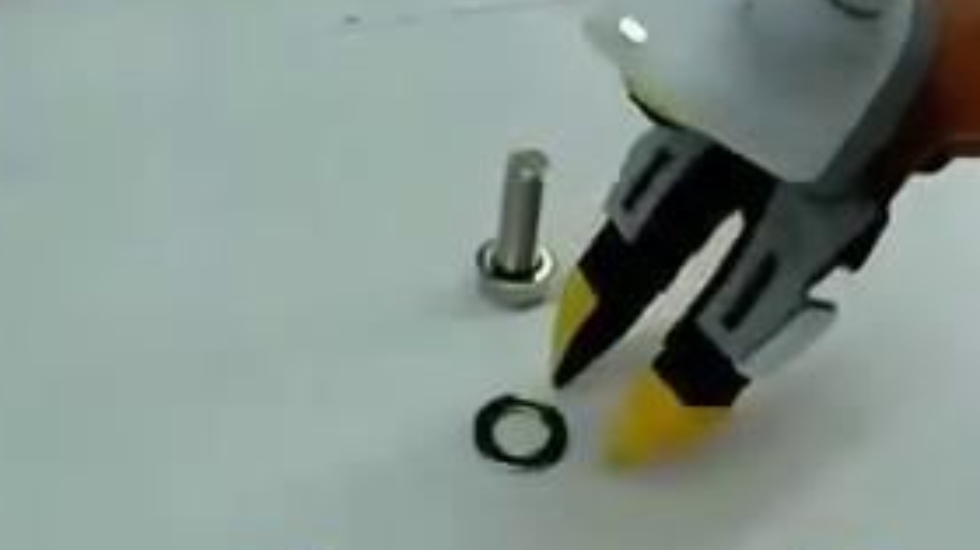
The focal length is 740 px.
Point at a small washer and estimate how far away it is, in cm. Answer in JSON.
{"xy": [495, 411], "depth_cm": 28.1}
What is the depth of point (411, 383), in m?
0.288
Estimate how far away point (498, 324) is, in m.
0.323
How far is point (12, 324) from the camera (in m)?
0.274
